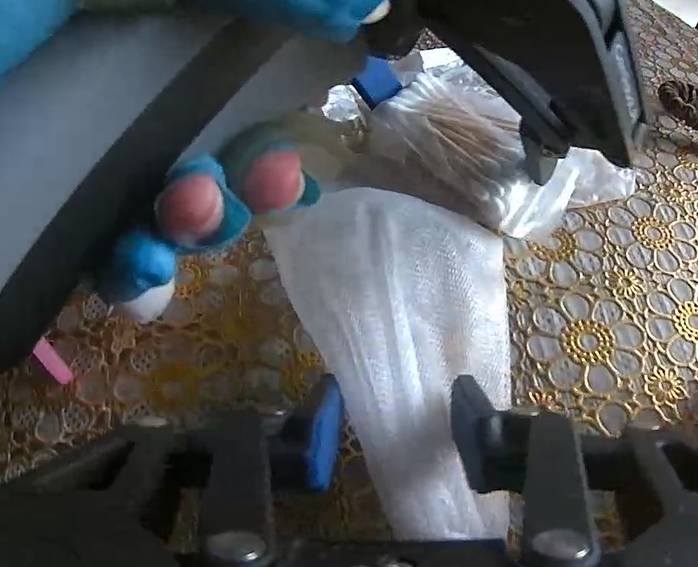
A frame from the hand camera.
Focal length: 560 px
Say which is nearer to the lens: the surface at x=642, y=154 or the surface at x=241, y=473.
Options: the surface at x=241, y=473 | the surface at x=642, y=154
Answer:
the surface at x=241, y=473
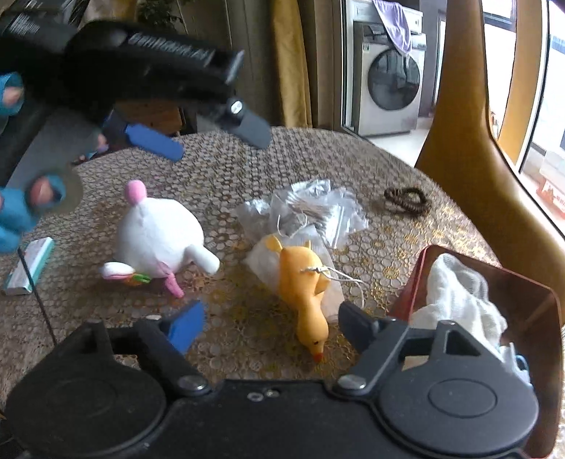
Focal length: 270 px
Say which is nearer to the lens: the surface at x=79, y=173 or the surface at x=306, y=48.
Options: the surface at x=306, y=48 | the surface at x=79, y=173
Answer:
the surface at x=79, y=173
